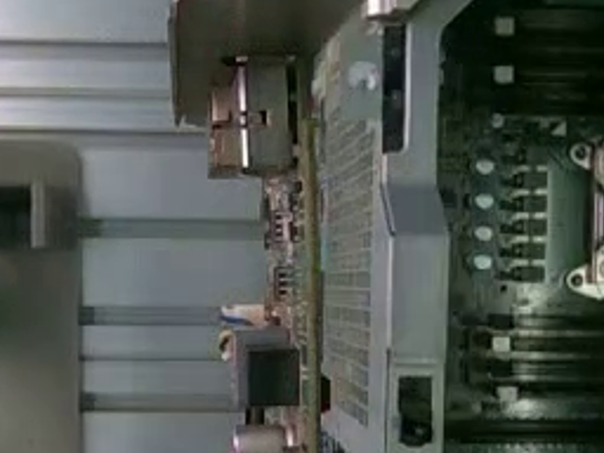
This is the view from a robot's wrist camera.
Question: Looking at this photo, what's the depth of pixel (421, 267)?
Answer: Approximately 10.4 in.

Question: Pixel (421, 300) vs pixel (189, 440), which is nearer the lens?
Answer: Pixel (421, 300).

Question: Judging from the image, how far is pixel (173, 279) from pixel (116, 130)?
Answer: Approximately 2.8 in.

Question: Tell me if pixel (593, 397) is nearer to the camera than 20 in. True or false?
Answer: True.

Question: how far is it pixel (189, 440) to pixel (421, 300)
Answer: Approximately 7.5 in.

Question: how about pixel (116, 130), is it farther than 7.3 in from the camera
True or false?
Answer: True.

Question: Distance, pixel (241, 241) to pixel (593, 397)?
Answer: Approximately 6.8 in.

